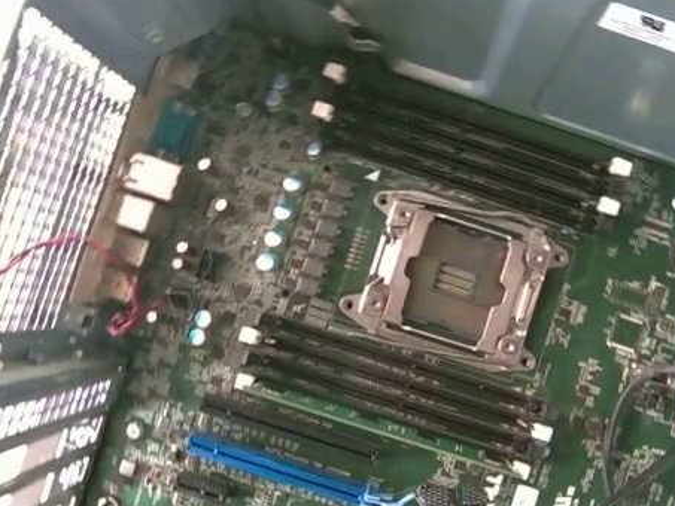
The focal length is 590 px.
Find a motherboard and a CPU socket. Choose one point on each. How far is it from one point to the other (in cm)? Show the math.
Motherboard: at (422, 282), depth ≈ 29.5 cm
CPU socket: at (459, 271), depth ≈ 29.7 cm
Difference in the image plane ≈ 2.0 cm
Depth difference = 29.7 − 29.5 = 0.2 cm
Distance = √(difference in the image plane² + depth difference²) = √(2.0² + 0.2²) = 2.0 cm
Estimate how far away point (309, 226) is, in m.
0.296
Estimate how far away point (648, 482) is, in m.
0.298
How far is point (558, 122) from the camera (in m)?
0.296
